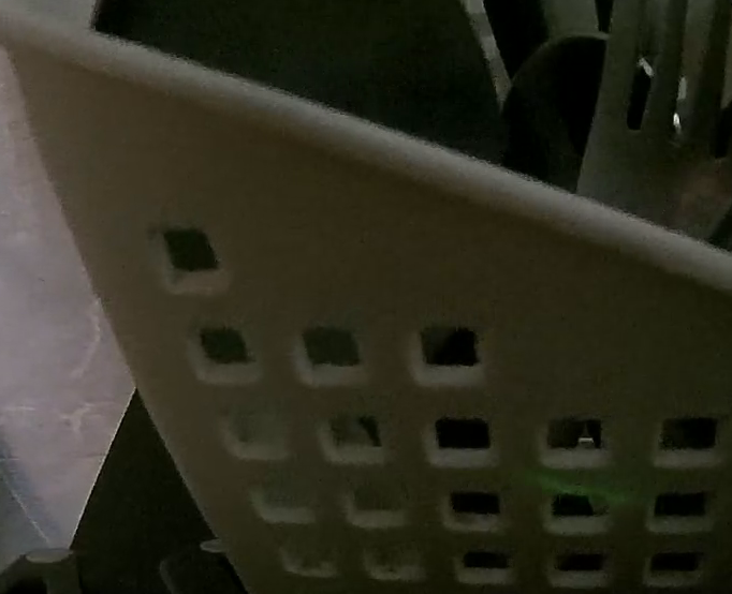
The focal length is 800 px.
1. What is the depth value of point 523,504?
approximately 6.8 centimeters
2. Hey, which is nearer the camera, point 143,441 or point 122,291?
point 122,291
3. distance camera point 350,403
approximately 6.6 centimeters
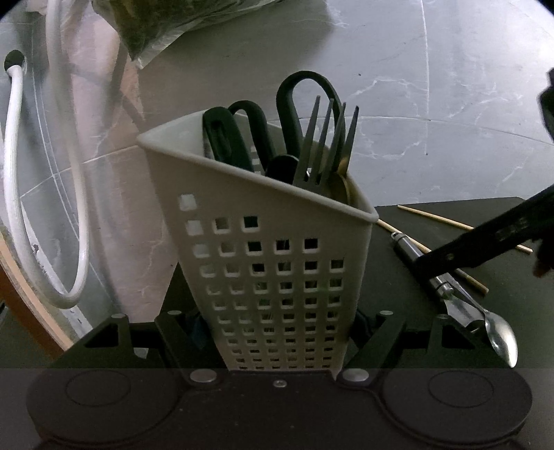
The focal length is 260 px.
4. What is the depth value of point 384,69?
approximately 27.2 centimeters
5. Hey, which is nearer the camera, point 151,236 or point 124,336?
point 124,336
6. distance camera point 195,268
approximately 9.1 centimeters
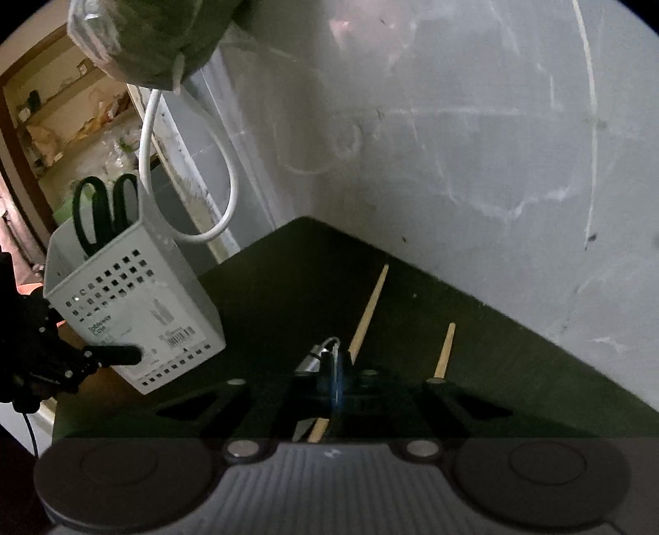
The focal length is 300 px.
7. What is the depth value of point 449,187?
approximately 18.0 centimeters
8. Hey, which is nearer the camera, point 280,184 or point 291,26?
point 291,26
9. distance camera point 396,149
approximately 19.9 centimeters
